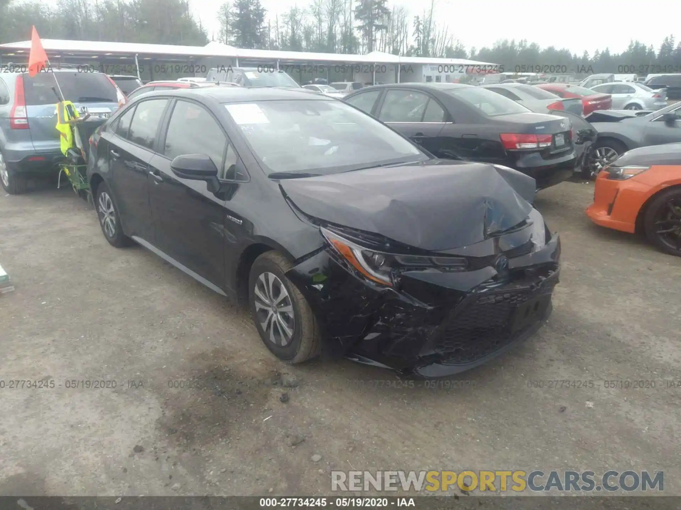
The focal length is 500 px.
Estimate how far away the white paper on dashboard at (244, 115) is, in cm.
362.7
